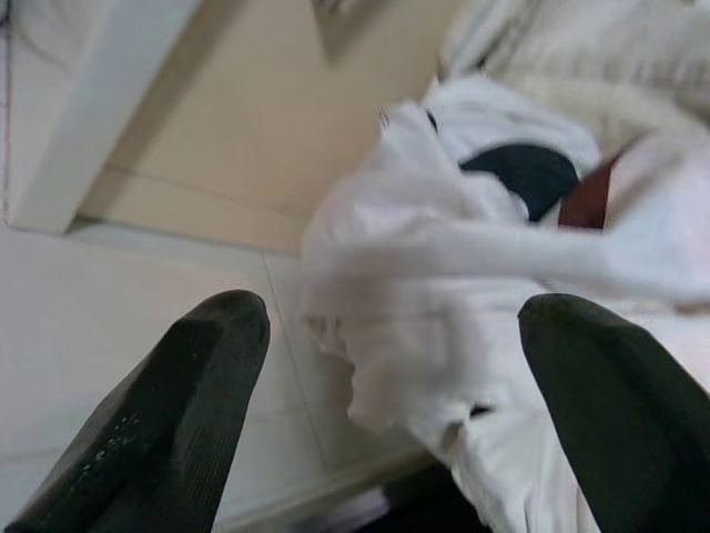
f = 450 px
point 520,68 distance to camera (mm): 250
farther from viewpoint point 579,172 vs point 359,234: point 359,234
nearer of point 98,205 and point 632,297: point 632,297
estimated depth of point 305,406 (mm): 427
